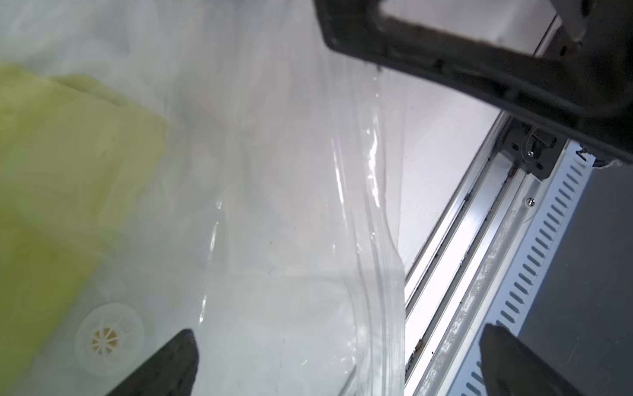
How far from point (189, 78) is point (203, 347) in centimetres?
24.6

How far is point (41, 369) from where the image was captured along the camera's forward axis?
10.95 inches

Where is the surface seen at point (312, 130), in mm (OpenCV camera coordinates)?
(-3, -69, 311)

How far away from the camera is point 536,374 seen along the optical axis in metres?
0.070

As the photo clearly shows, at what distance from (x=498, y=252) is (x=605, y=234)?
5.49 inches

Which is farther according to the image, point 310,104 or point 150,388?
point 310,104

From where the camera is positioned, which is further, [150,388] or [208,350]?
[208,350]

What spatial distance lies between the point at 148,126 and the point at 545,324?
45.8cm

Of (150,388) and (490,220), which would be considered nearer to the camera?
(150,388)

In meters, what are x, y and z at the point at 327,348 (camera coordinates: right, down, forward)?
(0.012, 0.135, 0.291)

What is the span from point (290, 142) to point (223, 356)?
0.659ft

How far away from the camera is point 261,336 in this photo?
0.949 feet

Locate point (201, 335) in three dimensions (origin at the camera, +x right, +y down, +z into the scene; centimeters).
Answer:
(-10.3, 11.7, 28.7)

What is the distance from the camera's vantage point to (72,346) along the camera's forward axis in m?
0.281

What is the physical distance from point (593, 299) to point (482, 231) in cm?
14.7

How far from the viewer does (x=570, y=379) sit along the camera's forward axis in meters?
0.298

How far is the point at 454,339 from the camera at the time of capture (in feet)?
0.974

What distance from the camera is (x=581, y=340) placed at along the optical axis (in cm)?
30.2

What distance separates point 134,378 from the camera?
80 mm

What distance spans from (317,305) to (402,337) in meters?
0.091

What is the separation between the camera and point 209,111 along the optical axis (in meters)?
0.307
